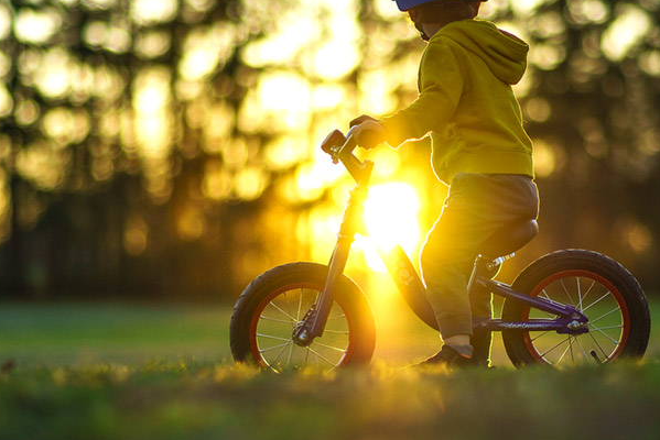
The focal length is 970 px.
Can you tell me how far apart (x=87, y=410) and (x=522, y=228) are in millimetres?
2475

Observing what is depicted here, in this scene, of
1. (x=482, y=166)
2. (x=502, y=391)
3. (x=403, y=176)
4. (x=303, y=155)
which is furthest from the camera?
(x=303, y=155)

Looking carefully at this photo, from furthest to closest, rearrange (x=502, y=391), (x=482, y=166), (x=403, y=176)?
(x=403, y=176)
(x=482, y=166)
(x=502, y=391)

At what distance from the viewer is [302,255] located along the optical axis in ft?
89.0

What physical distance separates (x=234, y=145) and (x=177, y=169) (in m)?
1.87

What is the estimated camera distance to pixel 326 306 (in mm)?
4424

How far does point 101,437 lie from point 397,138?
2.39 metres

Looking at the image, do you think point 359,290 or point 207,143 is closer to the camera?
point 359,290

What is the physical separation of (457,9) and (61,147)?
2593cm

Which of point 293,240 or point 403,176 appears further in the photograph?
point 293,240

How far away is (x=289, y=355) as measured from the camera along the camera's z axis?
4.60 m

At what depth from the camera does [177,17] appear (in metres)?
28.1

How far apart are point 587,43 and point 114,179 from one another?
48.8ft

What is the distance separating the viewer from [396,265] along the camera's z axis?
454 cm

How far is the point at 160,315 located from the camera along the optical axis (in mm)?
21696

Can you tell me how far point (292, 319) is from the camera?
4.58 m

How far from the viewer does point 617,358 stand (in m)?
4.27

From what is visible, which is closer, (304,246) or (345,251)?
(345,251)

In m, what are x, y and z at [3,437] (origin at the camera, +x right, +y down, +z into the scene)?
(-0.68, 0.46, 2.05)

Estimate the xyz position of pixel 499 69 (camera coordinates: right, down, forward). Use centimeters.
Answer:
(76, -67, 430)

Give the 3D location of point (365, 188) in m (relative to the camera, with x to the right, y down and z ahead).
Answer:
(0.17, -0.15, 4.52)

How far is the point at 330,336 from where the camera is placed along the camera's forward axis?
451 cm

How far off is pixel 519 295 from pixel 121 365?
184 centimetres
